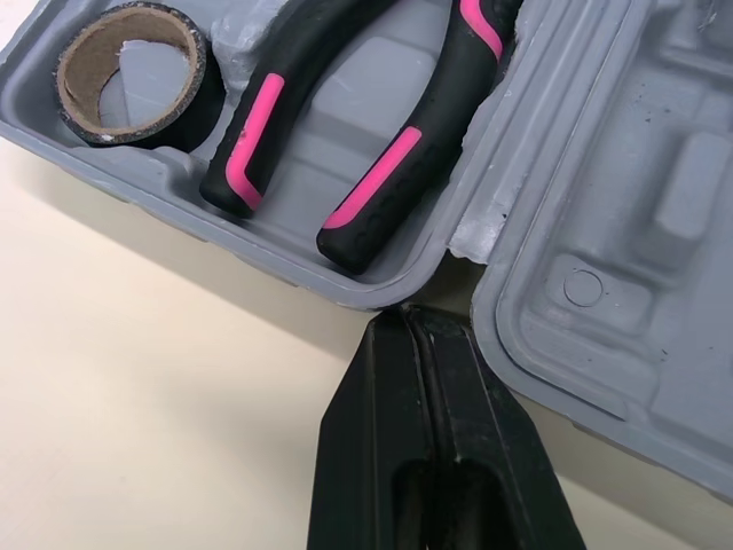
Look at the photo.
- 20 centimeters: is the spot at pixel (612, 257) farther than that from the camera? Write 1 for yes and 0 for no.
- 0
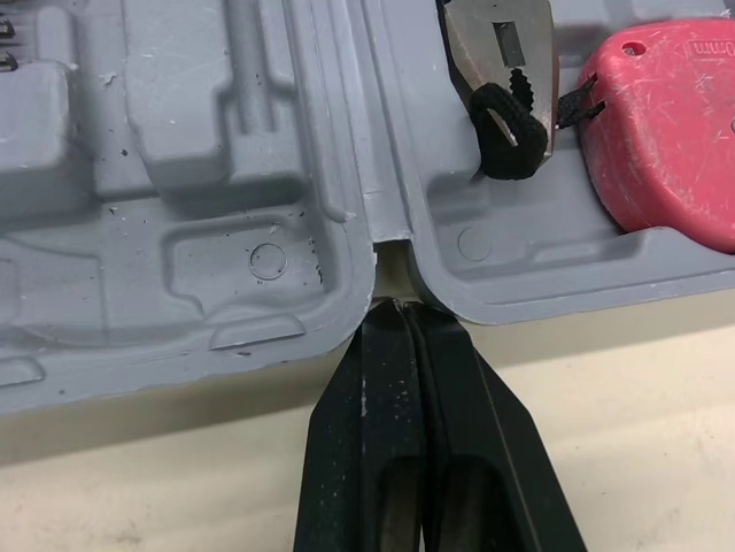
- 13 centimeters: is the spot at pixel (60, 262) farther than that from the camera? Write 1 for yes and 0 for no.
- 0
